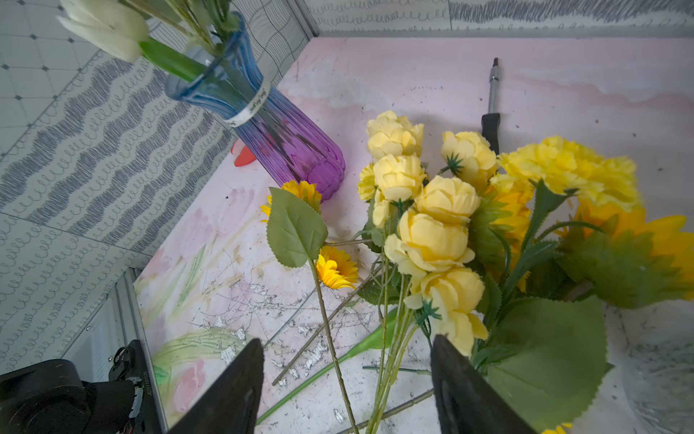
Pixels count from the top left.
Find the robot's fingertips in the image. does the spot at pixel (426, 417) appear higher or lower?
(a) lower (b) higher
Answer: a
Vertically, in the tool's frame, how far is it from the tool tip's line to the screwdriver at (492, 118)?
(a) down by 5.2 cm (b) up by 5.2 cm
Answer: b
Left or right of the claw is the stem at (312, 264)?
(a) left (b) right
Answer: a
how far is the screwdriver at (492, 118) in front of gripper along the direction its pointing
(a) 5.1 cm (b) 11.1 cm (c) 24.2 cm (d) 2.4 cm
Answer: c
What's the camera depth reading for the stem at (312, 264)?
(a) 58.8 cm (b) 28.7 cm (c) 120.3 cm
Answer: b
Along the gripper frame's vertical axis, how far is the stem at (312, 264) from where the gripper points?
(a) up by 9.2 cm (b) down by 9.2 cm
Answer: b
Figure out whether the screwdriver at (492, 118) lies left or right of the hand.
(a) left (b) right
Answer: b
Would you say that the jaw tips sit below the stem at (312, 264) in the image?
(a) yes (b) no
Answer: a
